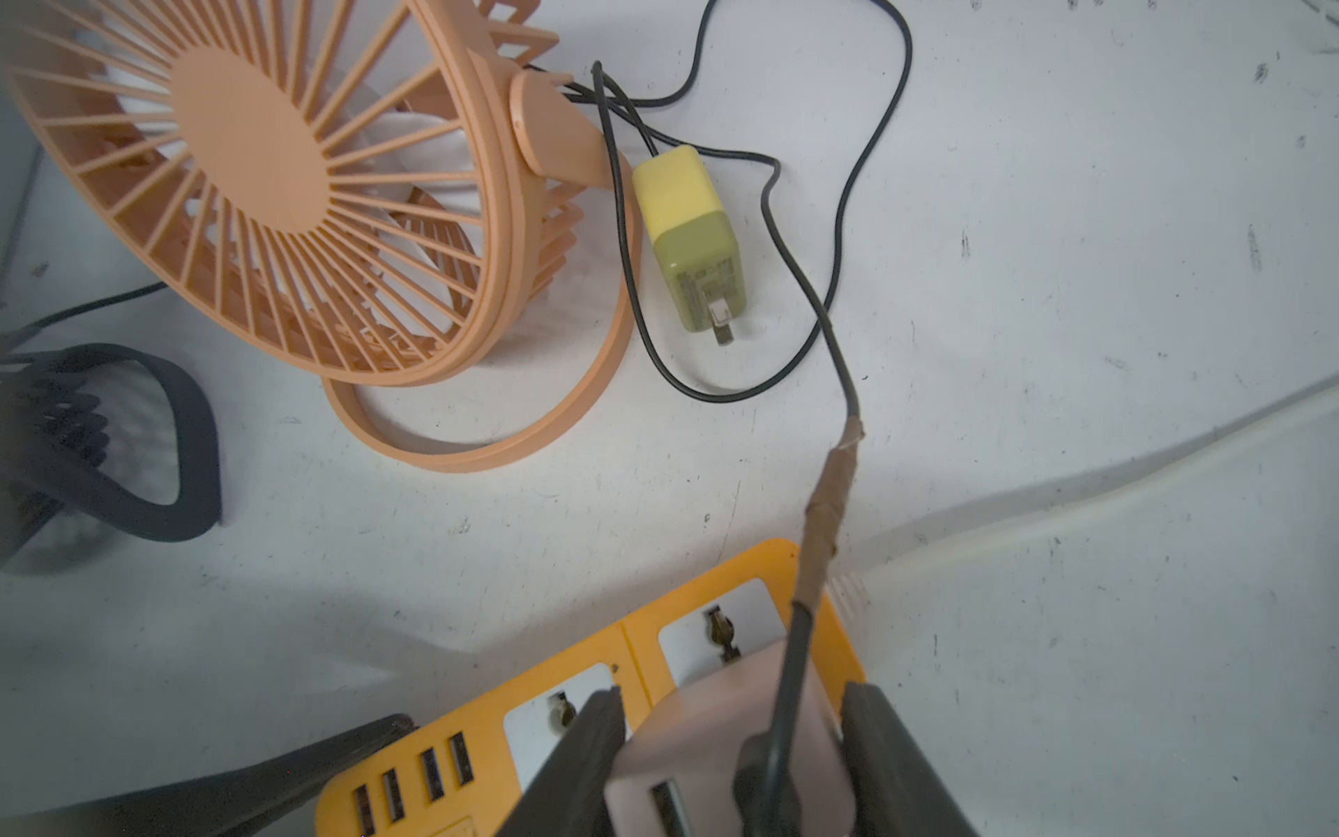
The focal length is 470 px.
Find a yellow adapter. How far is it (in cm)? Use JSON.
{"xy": [694, 245], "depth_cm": 15.1}
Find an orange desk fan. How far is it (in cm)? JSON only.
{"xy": [341, 181], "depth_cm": 11.9}
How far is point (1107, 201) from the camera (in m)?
0.183
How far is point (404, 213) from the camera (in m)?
0.123
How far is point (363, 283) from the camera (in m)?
0.135
